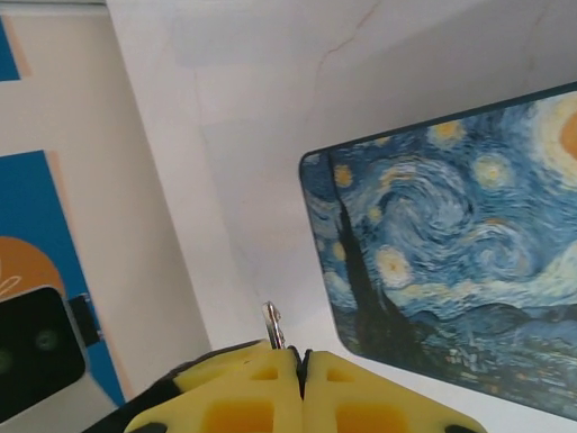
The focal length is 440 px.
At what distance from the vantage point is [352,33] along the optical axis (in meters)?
0.304

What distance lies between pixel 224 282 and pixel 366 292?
0.359 metres

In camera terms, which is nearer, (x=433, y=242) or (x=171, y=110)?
(x=433, y=242)

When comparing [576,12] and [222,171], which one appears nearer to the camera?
[576,12]

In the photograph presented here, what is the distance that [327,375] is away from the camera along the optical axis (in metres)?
0.080

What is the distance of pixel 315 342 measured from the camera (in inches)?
17.47

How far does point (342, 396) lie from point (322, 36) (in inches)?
11.98

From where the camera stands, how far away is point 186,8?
47.7 cm

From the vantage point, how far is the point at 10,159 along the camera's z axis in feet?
2.090

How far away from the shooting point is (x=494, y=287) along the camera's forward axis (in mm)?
183

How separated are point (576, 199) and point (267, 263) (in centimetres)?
35.8

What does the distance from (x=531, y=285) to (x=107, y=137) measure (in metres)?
0.685

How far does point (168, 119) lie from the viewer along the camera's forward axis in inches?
23.27

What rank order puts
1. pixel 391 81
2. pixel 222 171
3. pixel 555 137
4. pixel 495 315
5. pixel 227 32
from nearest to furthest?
pixel 555 137 → pixel 495 315 → pixel 391 81 → pixel 227 32 → pixel 222 171

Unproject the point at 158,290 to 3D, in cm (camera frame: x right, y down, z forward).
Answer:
(-21.3, 12.1, 72.6)

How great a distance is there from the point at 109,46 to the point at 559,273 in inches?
29.99

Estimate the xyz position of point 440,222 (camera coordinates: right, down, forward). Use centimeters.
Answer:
(6.8, 0.2, 19.6)

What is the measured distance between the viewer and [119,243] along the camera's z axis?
2.305 ft

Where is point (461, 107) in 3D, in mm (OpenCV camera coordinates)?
(101, -64, 254)

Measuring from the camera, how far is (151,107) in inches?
24.70

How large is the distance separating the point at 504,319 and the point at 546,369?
0.024m

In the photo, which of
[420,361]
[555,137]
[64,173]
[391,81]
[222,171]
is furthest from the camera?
[64,173]

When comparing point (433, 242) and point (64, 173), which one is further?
point (64, 173)
